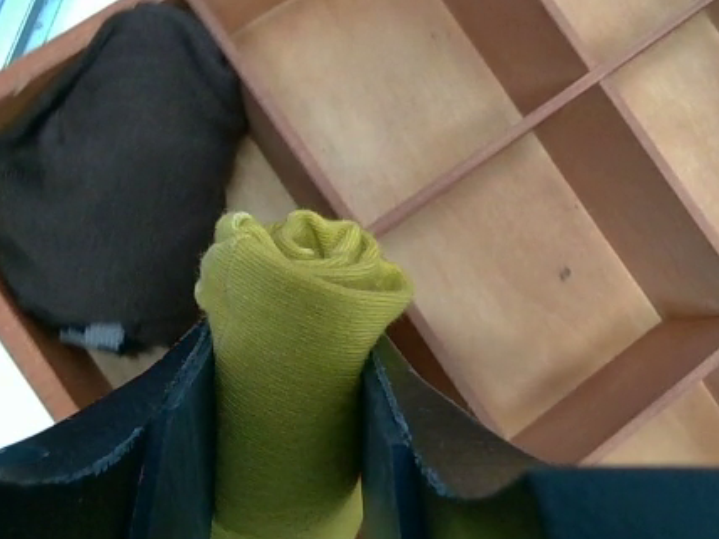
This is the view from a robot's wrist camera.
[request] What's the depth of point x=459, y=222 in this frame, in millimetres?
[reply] About 225 mm.
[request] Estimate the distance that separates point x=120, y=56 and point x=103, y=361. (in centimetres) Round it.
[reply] About 9 cm.
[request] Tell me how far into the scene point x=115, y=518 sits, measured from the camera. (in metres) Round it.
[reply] About 0.07 m.
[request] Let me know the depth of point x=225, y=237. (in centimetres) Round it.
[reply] About 12 cm.
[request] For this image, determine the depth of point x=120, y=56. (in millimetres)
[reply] About 163 mm.
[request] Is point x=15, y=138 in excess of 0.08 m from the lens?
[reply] Yes.
